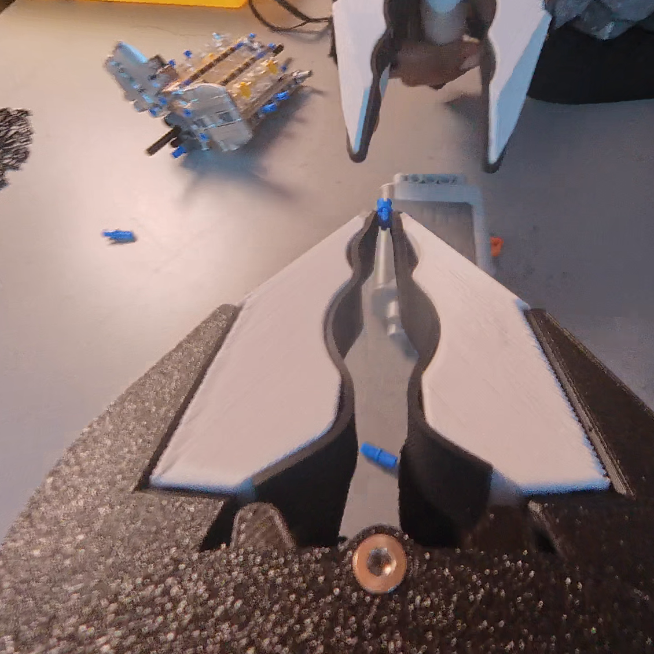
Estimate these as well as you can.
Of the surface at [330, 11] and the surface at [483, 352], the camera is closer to the surface at [483, 352].
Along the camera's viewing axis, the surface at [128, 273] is 26.4 centimeters out.
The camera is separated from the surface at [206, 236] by 27.0 centimeters.
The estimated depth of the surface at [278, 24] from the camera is 37.2 centimeters.
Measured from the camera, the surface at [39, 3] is 42.5 centimeters away.
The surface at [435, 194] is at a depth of 22.0 centimeters.
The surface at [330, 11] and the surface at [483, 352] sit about 40.3 centimeters from each other.
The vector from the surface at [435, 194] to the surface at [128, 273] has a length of 16.8 centimeters.
